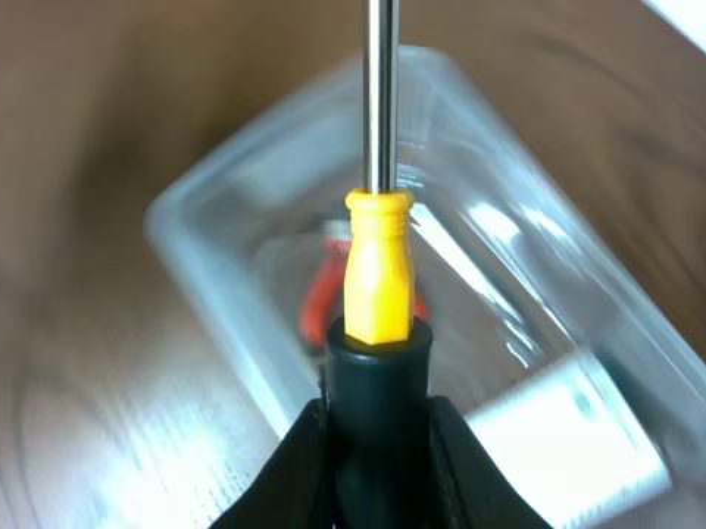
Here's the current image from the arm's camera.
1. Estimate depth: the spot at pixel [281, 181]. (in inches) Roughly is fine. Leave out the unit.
15
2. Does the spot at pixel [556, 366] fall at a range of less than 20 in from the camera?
yep
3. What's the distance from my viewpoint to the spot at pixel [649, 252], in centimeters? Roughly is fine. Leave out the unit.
33
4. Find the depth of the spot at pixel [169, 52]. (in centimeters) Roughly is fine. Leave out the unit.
42
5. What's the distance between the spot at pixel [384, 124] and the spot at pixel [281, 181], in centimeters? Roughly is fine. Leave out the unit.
31
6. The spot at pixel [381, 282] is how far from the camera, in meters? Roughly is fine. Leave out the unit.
0.08
